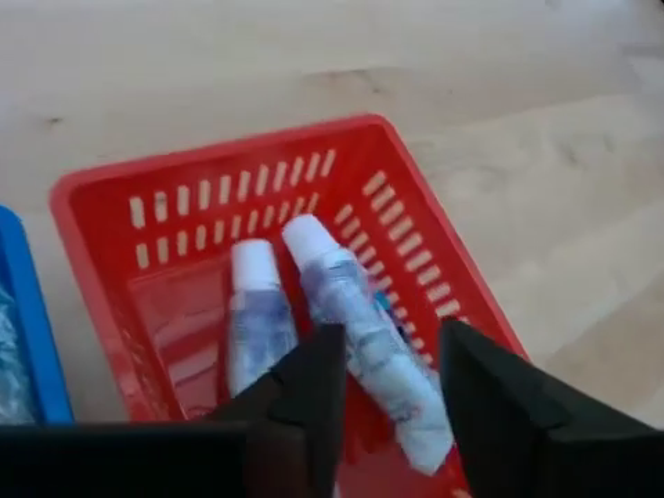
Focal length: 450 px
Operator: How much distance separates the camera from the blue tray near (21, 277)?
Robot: 102 mm
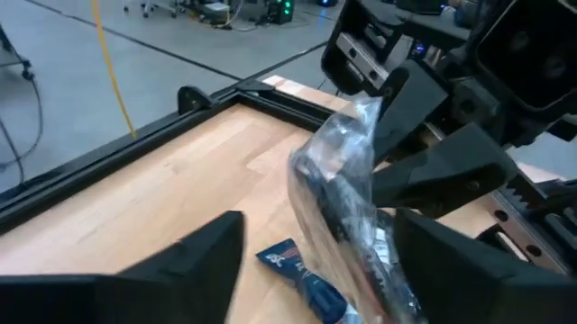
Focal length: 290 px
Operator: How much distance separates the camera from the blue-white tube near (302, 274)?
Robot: 265 mm
